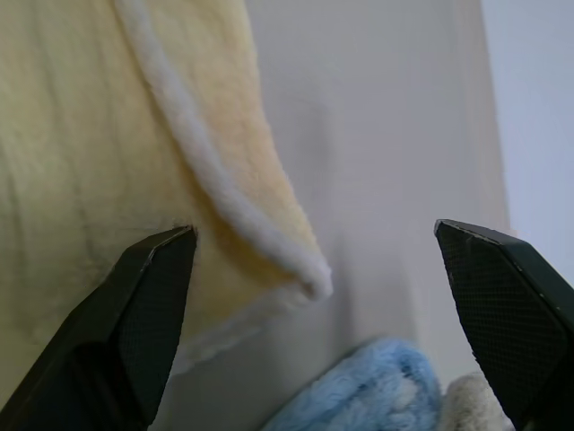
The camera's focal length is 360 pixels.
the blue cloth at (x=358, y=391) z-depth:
125 millimeters
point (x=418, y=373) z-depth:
142 millimeters
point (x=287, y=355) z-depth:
126 millimeters
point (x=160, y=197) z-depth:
92 millimeters
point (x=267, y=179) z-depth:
123 millimeters
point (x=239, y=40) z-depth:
127 millimeters
